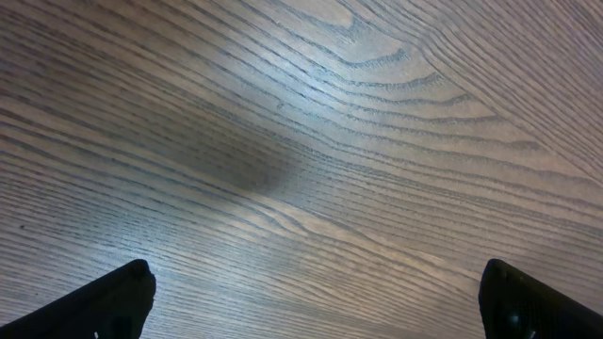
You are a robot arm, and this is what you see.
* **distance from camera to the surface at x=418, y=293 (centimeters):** 26.2
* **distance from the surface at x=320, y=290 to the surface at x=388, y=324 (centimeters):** 8.0
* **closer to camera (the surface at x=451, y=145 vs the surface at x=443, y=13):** surface at x=443, y=13
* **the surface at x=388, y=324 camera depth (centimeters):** 26.5
